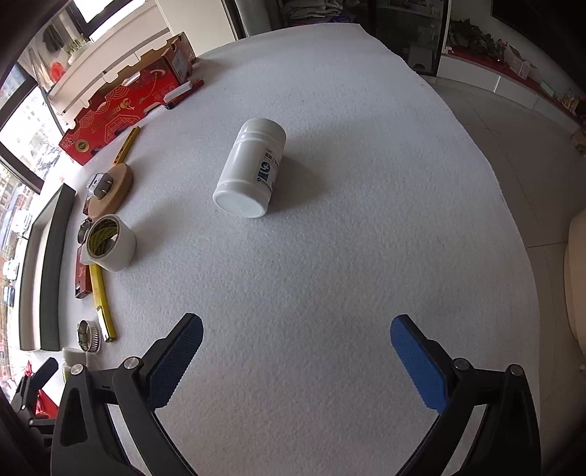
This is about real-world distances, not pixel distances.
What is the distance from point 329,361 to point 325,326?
0.076 feet

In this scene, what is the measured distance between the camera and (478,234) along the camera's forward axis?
0.445 ft

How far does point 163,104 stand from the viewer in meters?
0.279

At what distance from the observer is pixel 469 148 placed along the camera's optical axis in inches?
6.41

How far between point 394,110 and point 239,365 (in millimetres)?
273

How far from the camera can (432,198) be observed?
0.151 m

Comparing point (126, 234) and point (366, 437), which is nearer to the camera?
point (366, 437)

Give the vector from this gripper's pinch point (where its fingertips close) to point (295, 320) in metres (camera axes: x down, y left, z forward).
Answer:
(0.008, 0.001, 0.009)

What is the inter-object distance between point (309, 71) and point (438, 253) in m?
0.281

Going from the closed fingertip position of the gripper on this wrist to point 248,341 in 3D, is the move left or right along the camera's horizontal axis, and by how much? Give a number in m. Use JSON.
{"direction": "left", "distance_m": 0.032}

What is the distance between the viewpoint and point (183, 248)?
170 mm

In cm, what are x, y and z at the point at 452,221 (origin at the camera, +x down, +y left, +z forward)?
(-2.2, -12.1, 14.3)

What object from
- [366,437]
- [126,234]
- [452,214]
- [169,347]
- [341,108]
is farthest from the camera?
[341,108]

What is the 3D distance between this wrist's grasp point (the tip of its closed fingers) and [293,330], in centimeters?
1.6

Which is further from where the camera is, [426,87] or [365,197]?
[426,87]

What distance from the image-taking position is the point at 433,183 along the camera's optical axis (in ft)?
0.510

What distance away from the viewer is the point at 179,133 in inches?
9.10

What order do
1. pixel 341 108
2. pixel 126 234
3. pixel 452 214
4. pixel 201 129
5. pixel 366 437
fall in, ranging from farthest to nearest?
pixel 201 129, pixel 341 108, pixel 126 234, pixel 452 214, pixel 366 437

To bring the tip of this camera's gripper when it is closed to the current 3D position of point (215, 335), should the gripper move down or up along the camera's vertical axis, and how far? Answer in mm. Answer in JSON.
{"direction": "down", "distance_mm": 23}

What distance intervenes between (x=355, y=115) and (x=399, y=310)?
0.608 ft

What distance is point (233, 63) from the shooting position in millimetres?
292

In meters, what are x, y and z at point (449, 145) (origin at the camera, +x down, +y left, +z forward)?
(-0.103, -0.151, 0.167)

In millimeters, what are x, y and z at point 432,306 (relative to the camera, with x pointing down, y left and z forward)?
(37, -90, 127)

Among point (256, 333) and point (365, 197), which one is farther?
point (365, 197)

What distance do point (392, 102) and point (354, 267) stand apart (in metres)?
0.195

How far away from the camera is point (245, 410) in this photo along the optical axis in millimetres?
121

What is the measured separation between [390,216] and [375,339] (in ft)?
0.282
